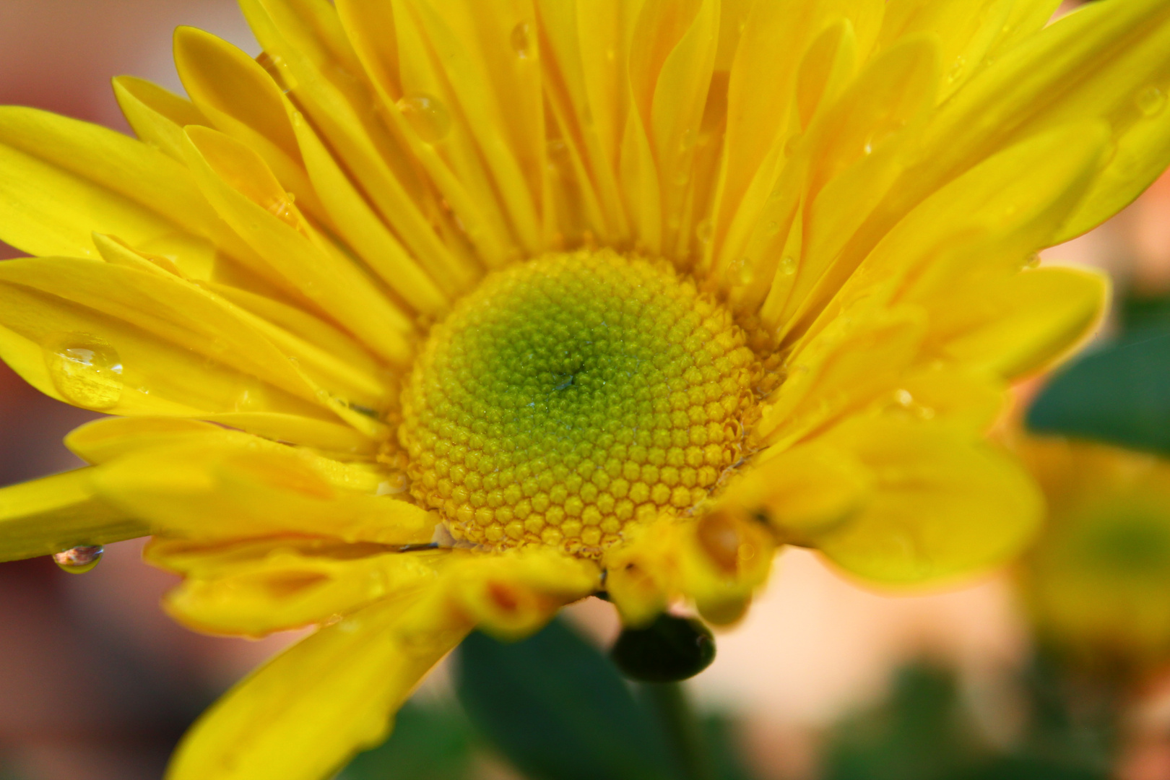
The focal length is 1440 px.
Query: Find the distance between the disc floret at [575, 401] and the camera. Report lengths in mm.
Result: Roughly 74 mm.
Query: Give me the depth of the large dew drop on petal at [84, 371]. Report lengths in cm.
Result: Looks like 7 cm.
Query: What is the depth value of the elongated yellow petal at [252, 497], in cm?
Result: The camera is 6 cm from the elongated yellow petal at [252, 497].
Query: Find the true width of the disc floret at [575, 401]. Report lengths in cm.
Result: It measures about 2 cm.
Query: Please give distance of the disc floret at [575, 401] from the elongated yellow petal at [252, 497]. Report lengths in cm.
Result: Just about 2 cm.
